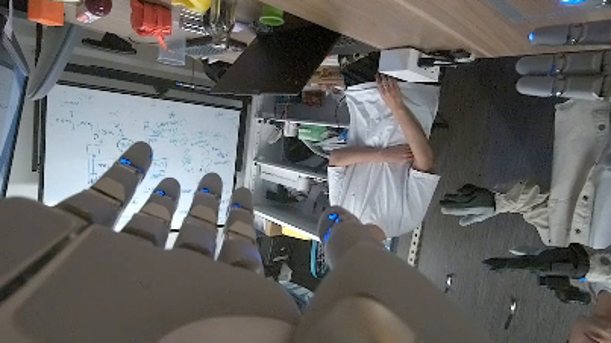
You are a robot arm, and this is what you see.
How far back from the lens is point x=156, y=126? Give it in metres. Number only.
1.83

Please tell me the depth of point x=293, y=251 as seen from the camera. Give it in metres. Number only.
2.48

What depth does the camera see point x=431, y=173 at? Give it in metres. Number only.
1.72

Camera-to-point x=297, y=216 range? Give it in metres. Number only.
2.22

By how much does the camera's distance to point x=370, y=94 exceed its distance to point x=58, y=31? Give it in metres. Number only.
0.70

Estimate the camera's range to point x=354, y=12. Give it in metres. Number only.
0.56

